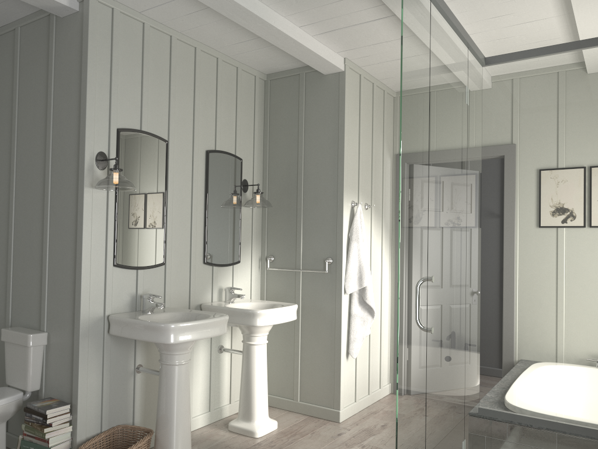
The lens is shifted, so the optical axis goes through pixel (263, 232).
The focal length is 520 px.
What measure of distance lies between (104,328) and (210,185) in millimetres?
1307

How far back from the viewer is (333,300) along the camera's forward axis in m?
3.98

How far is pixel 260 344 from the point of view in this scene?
3666 millimetres

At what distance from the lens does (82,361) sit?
293 centimetres

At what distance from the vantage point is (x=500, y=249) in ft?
5.21

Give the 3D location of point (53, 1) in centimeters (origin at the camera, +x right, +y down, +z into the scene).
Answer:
(-118, -131, 292)

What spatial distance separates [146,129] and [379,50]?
1814mm

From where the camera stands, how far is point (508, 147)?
1.58m

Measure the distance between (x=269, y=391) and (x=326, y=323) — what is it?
809 mm

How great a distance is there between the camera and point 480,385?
63.3 inches

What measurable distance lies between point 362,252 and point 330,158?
77 centimetres

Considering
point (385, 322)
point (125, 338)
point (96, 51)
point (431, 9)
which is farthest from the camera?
point (385, 322)

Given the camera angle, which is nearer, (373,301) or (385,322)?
(373,301)

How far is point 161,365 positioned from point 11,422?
3.75 feet

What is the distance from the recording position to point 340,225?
3.96 metres

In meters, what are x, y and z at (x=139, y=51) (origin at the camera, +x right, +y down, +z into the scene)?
(-0.78, -1.15, 3.28)

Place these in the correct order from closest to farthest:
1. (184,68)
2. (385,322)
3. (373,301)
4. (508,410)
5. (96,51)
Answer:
1. (508,410)
2. (96,51)
3. (184,68)
4. (373,301)
5. (385,322)

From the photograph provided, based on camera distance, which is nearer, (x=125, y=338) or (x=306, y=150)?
(x=125, y=338)

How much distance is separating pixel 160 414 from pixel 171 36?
95.9 inches

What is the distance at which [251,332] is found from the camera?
3.65 metres

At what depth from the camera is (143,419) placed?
3313 millimetres

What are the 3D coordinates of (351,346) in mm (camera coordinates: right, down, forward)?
(682, 883, 3988)

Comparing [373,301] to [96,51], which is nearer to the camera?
[96,51]
